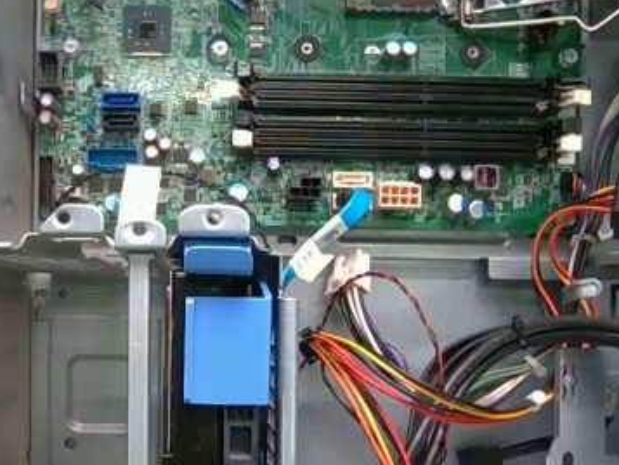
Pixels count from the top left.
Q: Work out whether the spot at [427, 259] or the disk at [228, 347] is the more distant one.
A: spot at [427, 259]
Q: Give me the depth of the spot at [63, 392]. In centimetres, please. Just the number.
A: 29.9
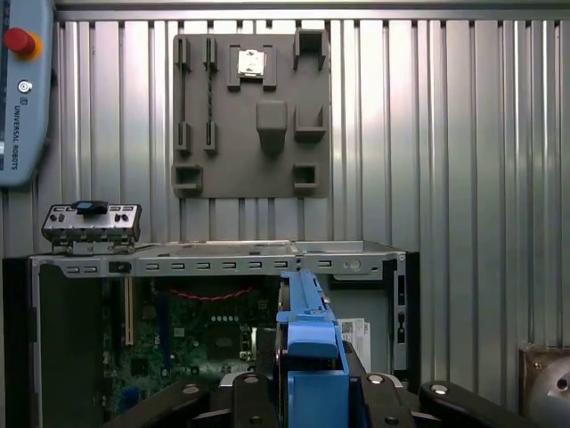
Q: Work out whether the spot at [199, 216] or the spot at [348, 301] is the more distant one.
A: spot at [199, 216]
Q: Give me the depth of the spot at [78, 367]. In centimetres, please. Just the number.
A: 38.6
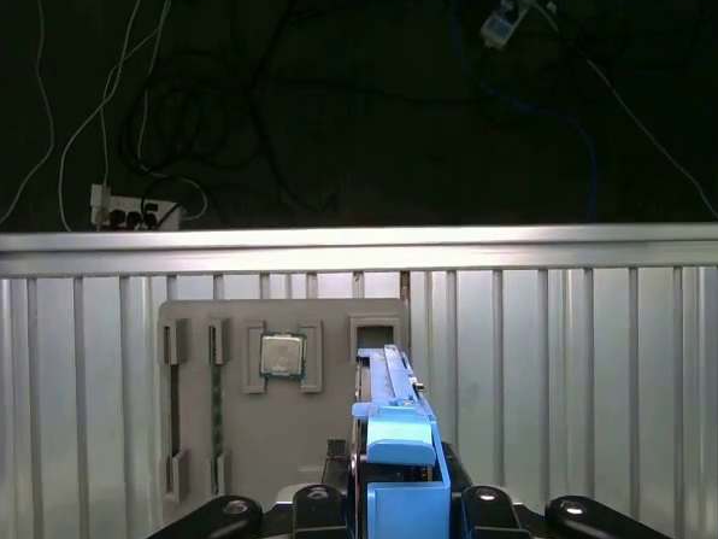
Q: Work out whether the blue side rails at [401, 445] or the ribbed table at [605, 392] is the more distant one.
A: ribbed table
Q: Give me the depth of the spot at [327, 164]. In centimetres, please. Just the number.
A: 124.9
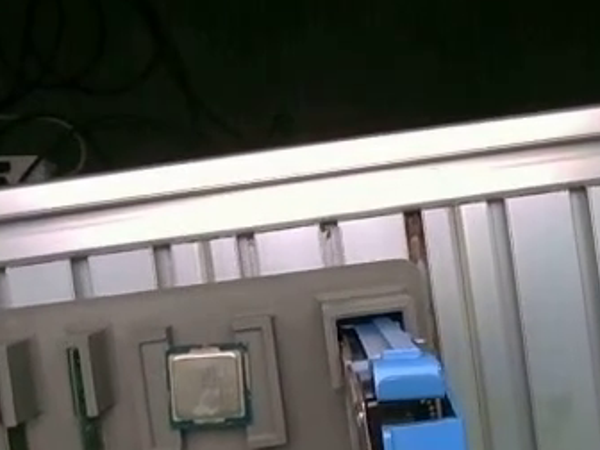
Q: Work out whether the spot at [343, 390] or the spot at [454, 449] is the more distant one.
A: spot at [343, 390]
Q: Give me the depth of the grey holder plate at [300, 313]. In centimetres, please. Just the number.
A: 32.7
